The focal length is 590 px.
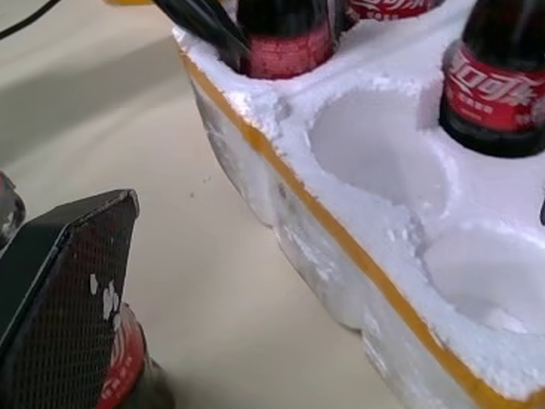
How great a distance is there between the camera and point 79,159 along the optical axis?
404mm

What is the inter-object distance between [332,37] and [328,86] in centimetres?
3.2

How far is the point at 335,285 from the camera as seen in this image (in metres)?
0.28

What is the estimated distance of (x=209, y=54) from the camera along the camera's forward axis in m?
0.31

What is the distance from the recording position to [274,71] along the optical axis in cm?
29.8

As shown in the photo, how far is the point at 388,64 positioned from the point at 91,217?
250 millimetres

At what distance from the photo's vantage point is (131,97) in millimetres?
441

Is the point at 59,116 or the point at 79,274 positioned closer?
the point at 79,274

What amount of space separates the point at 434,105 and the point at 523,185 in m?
0.06

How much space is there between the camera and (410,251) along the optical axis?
233 mm

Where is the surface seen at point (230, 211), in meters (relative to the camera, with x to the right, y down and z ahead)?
(-0.027, 0.004, 0.369)

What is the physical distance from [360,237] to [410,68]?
0.11 meters

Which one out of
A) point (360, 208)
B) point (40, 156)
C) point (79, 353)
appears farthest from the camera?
point (40, 156)

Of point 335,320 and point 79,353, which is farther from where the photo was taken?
point 335,320

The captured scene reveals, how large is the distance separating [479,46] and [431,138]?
54 millimetres

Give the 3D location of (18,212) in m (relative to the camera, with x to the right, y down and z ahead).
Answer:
(-0.075, 0.002, 0.170)

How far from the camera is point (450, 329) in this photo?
21.2cm

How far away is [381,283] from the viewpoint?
0.23 m

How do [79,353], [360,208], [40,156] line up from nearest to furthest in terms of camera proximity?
[79,353], [360,208], [40,156]

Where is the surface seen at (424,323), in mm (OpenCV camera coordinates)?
(54, 43, 213)

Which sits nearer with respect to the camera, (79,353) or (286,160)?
(79,353)

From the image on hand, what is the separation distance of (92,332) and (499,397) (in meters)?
0.16

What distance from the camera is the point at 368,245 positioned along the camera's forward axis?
9.14 inches
